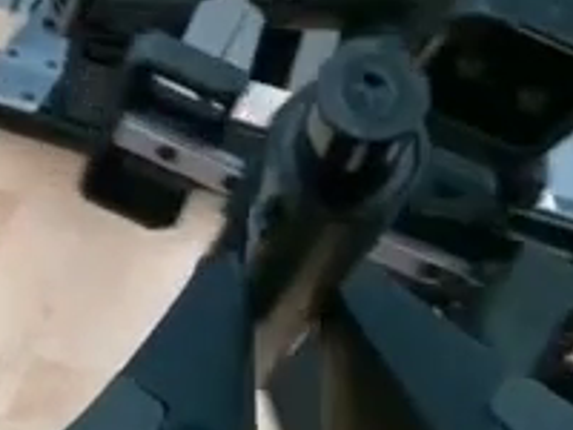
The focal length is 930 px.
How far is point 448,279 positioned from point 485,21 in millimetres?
73

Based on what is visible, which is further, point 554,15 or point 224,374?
point 554,15

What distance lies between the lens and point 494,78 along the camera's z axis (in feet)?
0.80

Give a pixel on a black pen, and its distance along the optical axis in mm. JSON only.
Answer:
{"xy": [330, 184], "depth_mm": 77}

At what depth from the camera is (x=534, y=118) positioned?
25.5 cm

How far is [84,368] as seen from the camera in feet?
1.54

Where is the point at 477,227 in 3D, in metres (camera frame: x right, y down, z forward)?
(0.051, 0.003, 0.262)

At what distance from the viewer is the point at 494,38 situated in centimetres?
23.2

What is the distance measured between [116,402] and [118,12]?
0.53 metres

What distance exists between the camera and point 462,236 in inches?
10.34

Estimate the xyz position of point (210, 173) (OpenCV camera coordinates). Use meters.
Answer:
(-0.021, -0.012, 0.256)

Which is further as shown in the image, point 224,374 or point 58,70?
point 58,70

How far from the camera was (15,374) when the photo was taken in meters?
0.45

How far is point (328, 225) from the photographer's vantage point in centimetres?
8.2

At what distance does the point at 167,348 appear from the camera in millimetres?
81

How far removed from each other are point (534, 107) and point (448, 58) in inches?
1.06

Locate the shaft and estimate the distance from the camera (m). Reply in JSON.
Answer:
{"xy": [273, 311], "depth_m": 0.097}

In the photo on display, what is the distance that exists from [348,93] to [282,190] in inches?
0.50
